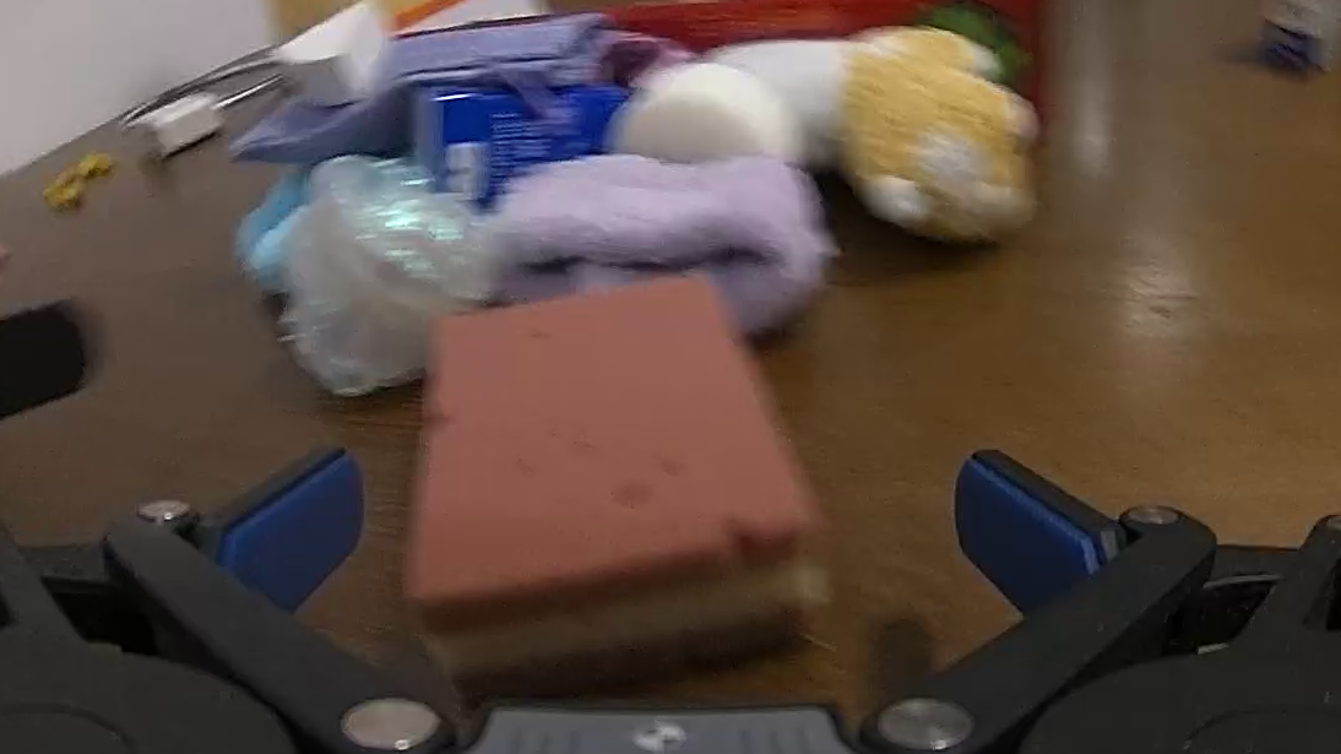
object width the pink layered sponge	70 mm
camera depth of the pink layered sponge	161 mm
